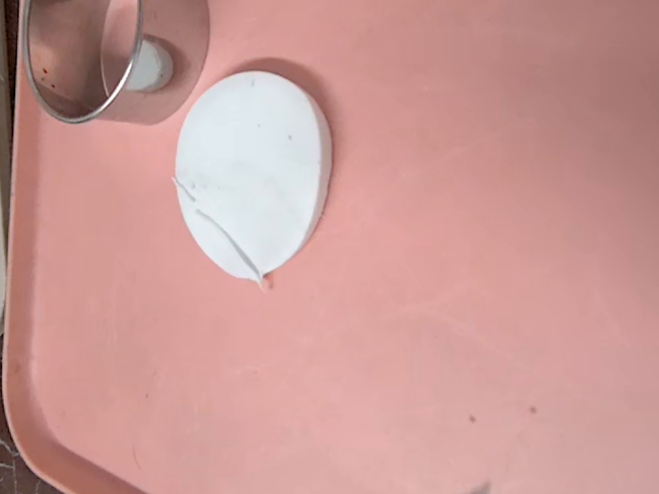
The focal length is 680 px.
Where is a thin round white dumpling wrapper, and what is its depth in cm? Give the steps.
Location: (253, 142)
Endpoints: (233, 274), (269, 72)
Apparent size = √((269 - 233)² + (274 - 72)²) = 205 px
Real size ≈ 6.7 cm
Depth = focal length · real size / apparent size = 680 · 6.7 / 205 = 22.2 cm
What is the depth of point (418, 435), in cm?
19.7
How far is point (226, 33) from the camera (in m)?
0.25
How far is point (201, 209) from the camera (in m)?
0.25
